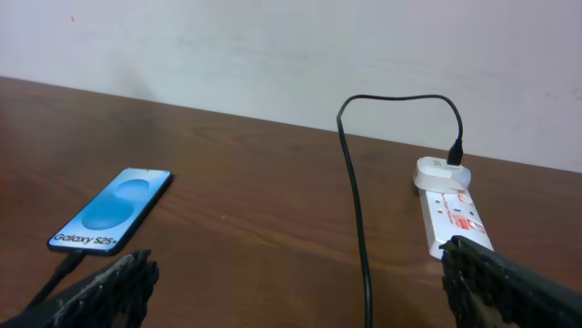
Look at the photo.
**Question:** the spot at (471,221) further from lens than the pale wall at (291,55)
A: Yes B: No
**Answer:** B: No

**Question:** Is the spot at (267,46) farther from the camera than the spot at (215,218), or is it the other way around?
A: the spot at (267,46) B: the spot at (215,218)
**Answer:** A: the spot at (267,46)

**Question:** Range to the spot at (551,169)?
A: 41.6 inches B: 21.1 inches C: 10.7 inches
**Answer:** B: 21.1 inches

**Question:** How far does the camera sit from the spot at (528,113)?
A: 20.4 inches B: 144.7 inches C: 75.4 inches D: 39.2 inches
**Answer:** A: 20.4 inches

